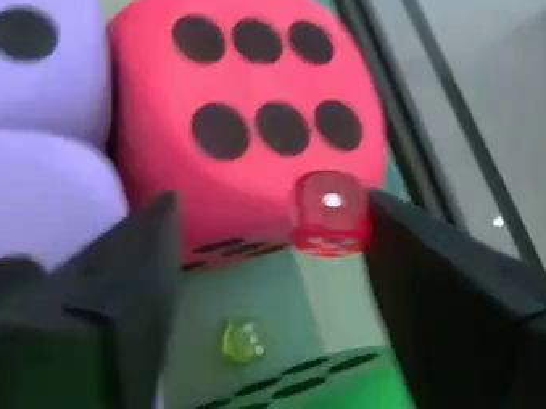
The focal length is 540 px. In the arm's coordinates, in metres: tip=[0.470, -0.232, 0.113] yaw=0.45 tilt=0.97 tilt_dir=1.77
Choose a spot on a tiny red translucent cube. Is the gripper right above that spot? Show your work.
Tiny red translucent cube: pixel (326, 216)
Where the gripper would land: (270, 222)
Gap right in the image ≈ 0.003 m
Gap up in the image ≈ -0.005 m
Image right, in the arm's axes = (cos(yaw), sin(yaw)) = (cos(0.45), sin(0.45)) = (0.900, 0.435)
Image up, in the arm's axes = (-sin(yaw), cos(yaw)) = (-0.435, 0.900)
Move = gap right × image right + gap up × image up = 0.003 × (0.900, 0.435) + (-0.005) × (-0.435, 0.900) = (0.005, -0.003) m
Target = tip + move = (0.470, -0.232) + (0.005, -0.003) = (0.475, -0.235) m
Length of the move = √(0.005² + (-0.003)²) = 0.006 m
Lined up (within 0.02 m)? 0.006 < 0.02, so yes
